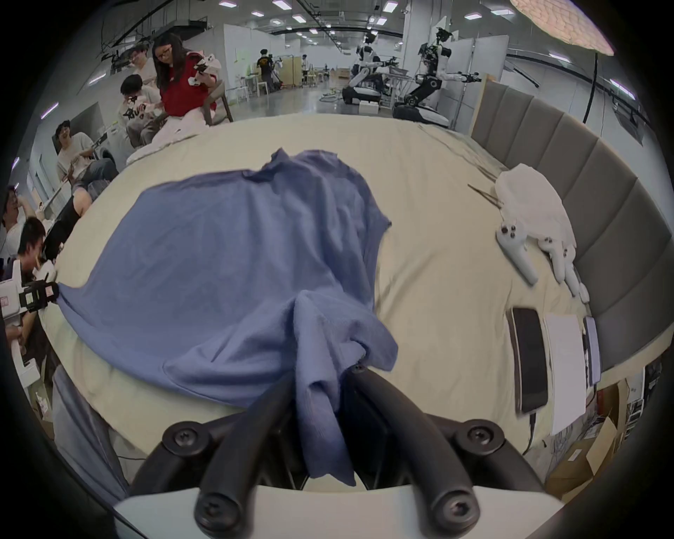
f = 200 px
Operator: How much distance lies between the surface at column 480, row 243 and the surface at column 314, row 101, point to point?
Robot: 179.9 inches.
Operator: Say which is more distant from the camera: the surface at column 314, row 101 or the surface at column 206, row 186.
Robot: The surface at column 314, row 101.
Operator: Estimate how far from the lens the surface at column 270, row 101 is.
Robot: 136.7 inches.
Operator: What distance separates the surface at column 506, row 226 from the camera?
Robot: 11.6 inches.
Operator: Which is closer: the surface at column 385, row 96, the surface at column 243, row 133?
Robot: The surface at column 243, row 133.
